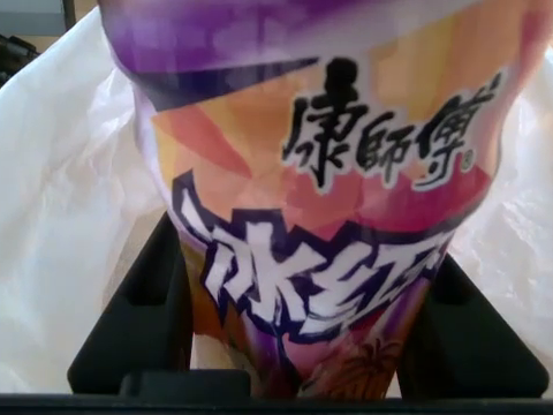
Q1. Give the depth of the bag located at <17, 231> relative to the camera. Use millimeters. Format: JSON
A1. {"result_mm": 104}

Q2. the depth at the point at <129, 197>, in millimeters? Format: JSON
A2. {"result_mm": 153}

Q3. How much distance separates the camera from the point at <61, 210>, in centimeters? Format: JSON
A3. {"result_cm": 12.0}

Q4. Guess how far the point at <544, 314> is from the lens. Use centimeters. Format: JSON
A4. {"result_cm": 16.4}

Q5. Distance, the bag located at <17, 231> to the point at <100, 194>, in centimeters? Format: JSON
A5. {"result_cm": 3.7}

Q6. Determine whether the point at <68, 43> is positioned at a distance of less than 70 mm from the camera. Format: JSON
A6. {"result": false}

